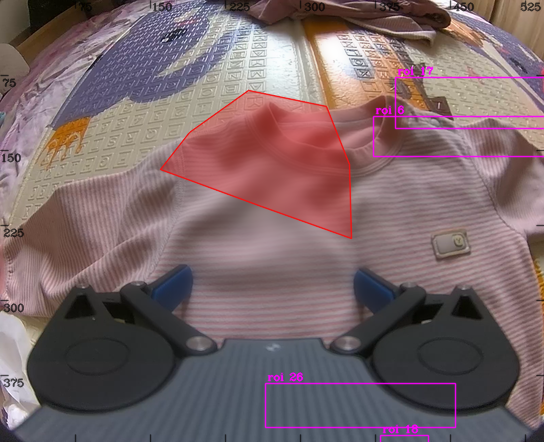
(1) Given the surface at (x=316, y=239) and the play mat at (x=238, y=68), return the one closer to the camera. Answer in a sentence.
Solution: Of the surface at (x=316, y=239) and the play mat at (x=238, y=68), the lower depth value goes to the surface at (x=316, y=239).
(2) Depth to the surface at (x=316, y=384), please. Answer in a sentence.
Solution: The surface at (x=316, y=384) lies at roughly 47 mm from the camera.
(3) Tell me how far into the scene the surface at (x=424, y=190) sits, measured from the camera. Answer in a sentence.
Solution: Along the camera's viewing axis, the surface at (x=424, y=190) is 163 mm out.
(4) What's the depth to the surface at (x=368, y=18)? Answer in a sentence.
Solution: Relative to the camera, the surface at (x=368, y=18) sits at a depth of 298 mm.
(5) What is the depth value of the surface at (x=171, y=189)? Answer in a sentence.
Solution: In this image, the depth of the surface at (x=171, y=189) is roughly 173 mm.
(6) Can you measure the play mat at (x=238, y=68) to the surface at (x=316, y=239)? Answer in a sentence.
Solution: Going straight from the play mat at (x=238, y=68) to the surface at (x=316, y=239) covers 215 mm.
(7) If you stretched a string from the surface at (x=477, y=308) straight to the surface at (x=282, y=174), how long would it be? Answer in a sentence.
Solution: The surface at (x=477, y=308) and the surface at (x=282, y=174) sit about 142 mm from each other.
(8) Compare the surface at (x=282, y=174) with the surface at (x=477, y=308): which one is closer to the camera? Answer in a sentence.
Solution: Between the surface at (x=282, y=174) and the surface at (x=477, y=308), the lens is nearest to the surface at (x=477, y=308).
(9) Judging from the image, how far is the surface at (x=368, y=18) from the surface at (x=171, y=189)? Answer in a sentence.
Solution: A string stretched from the surface at (x=368, y=18) to the surface at (x=171, y=189) would measure 394 mm.
